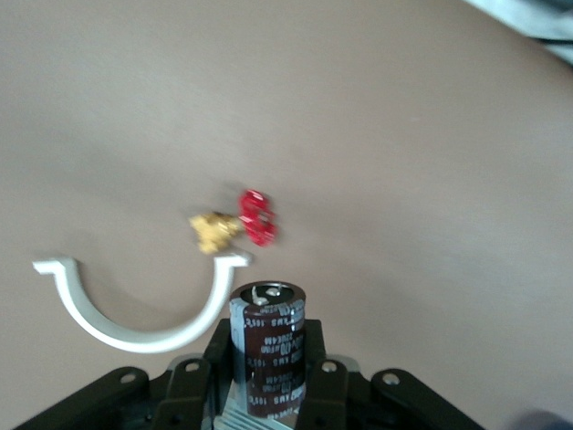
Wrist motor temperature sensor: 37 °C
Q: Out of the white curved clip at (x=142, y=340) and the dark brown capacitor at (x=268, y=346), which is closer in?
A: The dark brown capacitor.
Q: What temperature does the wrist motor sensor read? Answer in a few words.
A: 37 °C
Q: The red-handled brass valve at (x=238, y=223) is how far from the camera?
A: Approximately 12.6in.
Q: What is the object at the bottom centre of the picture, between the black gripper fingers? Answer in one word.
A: Capacitor
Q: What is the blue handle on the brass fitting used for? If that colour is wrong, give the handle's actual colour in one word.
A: Red
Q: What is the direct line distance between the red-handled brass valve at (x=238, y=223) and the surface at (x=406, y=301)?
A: Approximately 7.3in.
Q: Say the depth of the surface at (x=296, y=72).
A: Approximately 12.9in.
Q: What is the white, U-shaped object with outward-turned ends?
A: It looks like a curved plastic clip or bracket.
